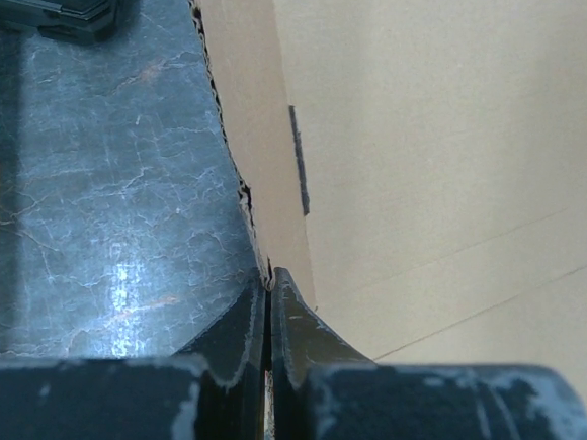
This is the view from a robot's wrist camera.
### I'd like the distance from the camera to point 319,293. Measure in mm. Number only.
255

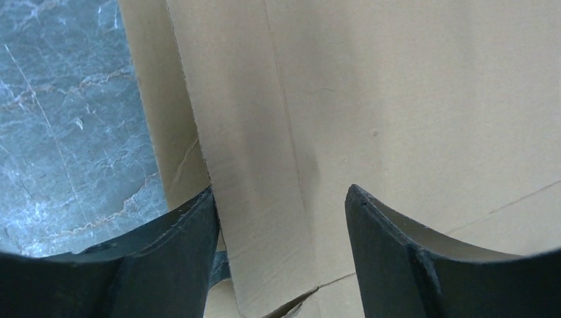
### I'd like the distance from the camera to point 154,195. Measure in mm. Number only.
152

